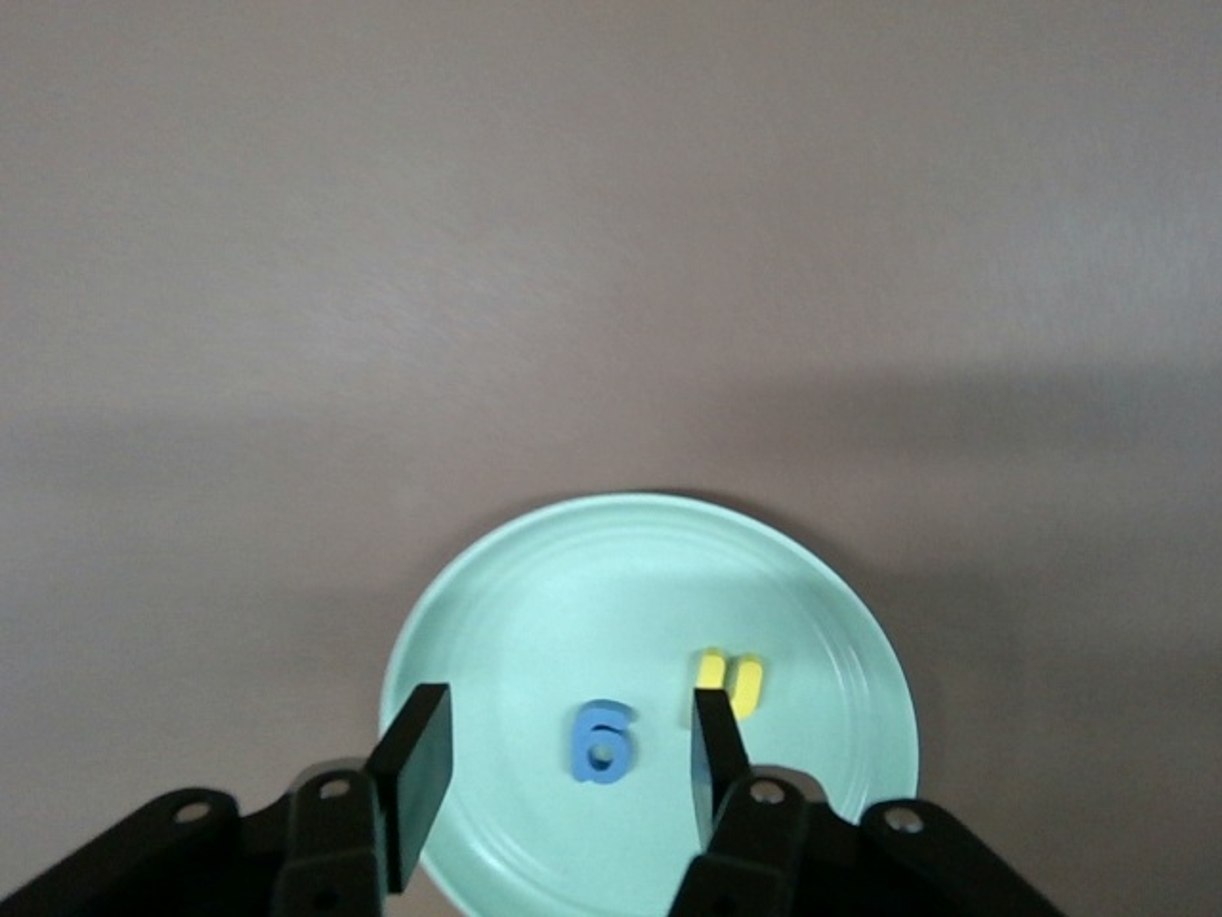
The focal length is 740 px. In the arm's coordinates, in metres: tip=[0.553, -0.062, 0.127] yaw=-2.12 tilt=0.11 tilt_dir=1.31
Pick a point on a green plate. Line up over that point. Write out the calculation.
Green plate: pixel (596, 597)
Spot straight below the gripper: (624, 587)
Offset right in the picture ≈ -0.010 m
Offset up in the picture ≈ -0.004 m
Picture right, in the arm's axes = (cos(yaw), sin(yaw)) = (cos(-2.12), sin(-2.12)) = (-0.522, -0.853)
Picture up, in the arm's axes = (-sin(yaw), cos(yaw)) = (0.853, -0.522)
Move = offset right × picture right + offset up × picture up = -0.010 × (-0.522, -0.853) + (-0.004) × (0.853, -0.522) = (0.002, 0.011) m
New position = tip + move = (0.553, -0.062) + (0.002, 0.011) = (0.555, -0.051) m
Distance to move = √(0.002² + 0.011²) = 0.011 m
Lined up before the move (within 0.02 m)? 0.011 < 0.02, so yes
